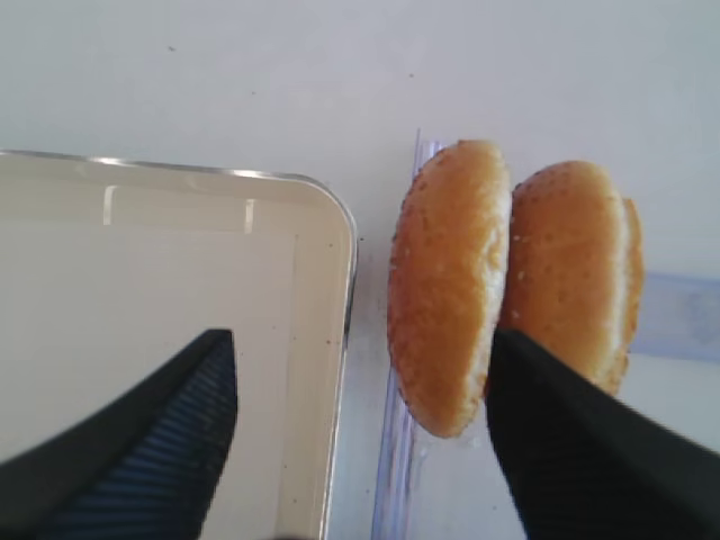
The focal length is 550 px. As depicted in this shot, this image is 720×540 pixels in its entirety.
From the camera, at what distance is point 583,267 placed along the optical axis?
144 mm

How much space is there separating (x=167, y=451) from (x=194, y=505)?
0.019 m

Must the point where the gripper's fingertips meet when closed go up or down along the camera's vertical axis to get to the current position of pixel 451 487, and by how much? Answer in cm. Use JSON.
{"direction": "down", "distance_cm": 7.7}

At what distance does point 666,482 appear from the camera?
63 millimetres

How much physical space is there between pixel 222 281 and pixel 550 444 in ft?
0.636

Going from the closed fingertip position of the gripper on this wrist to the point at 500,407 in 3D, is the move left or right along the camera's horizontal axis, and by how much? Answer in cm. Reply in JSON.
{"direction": "right", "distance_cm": 2.8}

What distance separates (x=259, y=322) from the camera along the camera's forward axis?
254mm

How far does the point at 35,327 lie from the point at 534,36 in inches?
10.54

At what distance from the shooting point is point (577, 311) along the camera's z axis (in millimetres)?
143

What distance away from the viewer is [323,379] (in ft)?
0.815

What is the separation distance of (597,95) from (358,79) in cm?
10.2

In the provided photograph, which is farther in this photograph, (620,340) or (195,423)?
(620,340)

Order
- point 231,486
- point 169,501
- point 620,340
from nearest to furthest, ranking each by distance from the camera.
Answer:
point 169,501
point 620,340
point 231,486

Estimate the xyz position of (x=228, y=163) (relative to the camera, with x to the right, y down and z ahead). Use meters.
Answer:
(-0.063, -0.042, 0.256)

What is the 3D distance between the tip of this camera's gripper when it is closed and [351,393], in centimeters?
13.1

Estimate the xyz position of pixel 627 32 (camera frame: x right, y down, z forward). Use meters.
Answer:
(0.108, -0.091, 0.228)

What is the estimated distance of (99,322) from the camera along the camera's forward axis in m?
0.265

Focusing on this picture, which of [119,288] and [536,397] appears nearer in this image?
[536,397]

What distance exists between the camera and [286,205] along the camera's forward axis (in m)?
0.251

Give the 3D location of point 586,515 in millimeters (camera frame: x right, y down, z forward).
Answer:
(30, 36, 75)

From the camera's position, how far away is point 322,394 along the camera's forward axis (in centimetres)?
24.8

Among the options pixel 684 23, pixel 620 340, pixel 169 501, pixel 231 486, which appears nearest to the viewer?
pixel 169 501

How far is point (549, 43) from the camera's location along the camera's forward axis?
0.233 m

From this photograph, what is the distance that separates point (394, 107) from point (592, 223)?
121mm

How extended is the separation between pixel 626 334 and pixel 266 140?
0.174 meters

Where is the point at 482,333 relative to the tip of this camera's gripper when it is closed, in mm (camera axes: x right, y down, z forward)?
(30, -5, 14)

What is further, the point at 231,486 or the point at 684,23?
the point at 231,486
